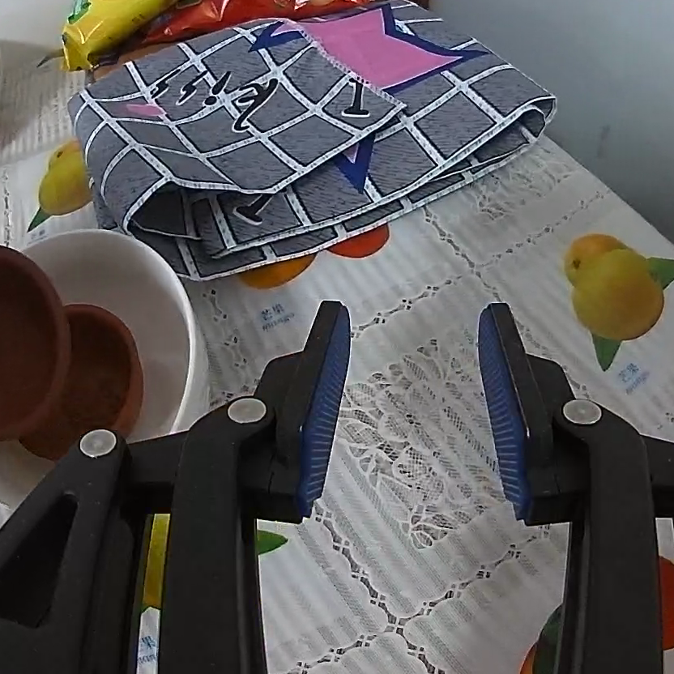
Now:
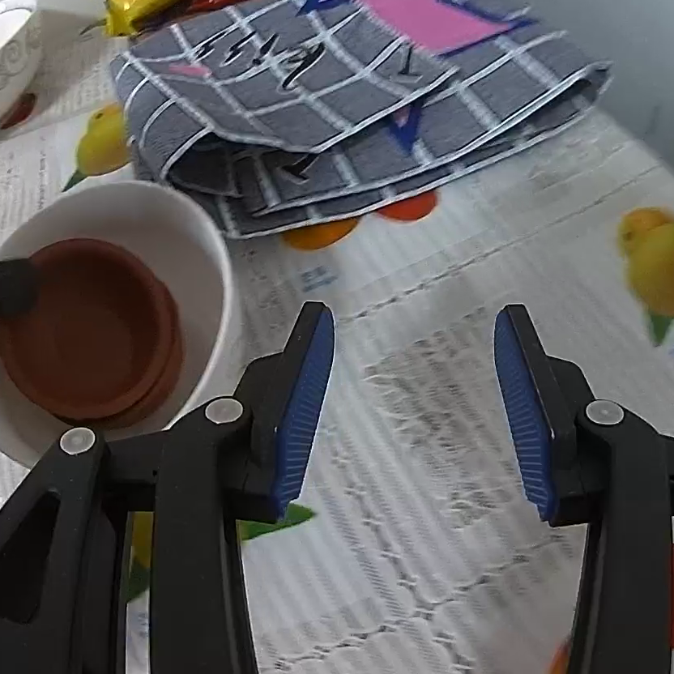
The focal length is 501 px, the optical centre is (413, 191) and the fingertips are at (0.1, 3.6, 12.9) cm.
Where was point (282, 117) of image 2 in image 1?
[236, 158]
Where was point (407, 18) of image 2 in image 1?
[356, 52]
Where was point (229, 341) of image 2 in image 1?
[197, 379]
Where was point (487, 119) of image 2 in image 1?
[434, 155]
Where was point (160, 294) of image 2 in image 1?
[127, 339]
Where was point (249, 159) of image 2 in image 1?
[205, 202]
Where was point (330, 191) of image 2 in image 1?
[284, 231]
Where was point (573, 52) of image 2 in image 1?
[518, 85]
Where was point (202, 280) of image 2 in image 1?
[165, 324]
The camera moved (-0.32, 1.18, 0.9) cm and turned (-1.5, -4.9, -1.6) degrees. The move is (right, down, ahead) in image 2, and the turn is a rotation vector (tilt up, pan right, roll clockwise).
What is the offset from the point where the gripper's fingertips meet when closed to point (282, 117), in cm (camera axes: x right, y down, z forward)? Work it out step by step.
In image 1: (236, 158)
Lens distortion: small
Without the rotation = (236, 158) rotated by (1.5, 4.9, 1.6) degrees = (284, 142)
Disparity in y = 142 - 117 = 25 px
Pixels from centre = 142 - 191 = -49 px
Depth = (focal length * move down - pixels from centre * move ahead) / disparity = (501 * 1.18 - (-49) * 0.9) / 25 = (591.18 - (-44.1)) / 25 = 635.28 / 25 = 25.4 cm
Right of the camera ≈ -6.9 cm
Down from the camera ≈ -3.9 cm
From the fingertips = (right, down, depth) - fingertips = (-6.9, -3.9, 25.4) - (0.1, 3.6, 12.9) = (-7.0, -7.5, 12.5) cm
Would the fingertips close on that exact spot? no
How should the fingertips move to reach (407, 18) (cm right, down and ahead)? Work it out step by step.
In image 1: (356, 52)
Lens distortion: too large to triangulate
Estimated depth ≈ 30.6 cm
Right of the camera ≈ -0.4 cm
Down from the camera ≈ -11.1 cm
From the fingertips = (right, down, depth) - fingertips = (-0.4, -11.1, 30.6) - (0.1, 3.6, 12.9) = (-0.5, -14.7, 17.7) cm
Would the fingertips close on that exact spot? no
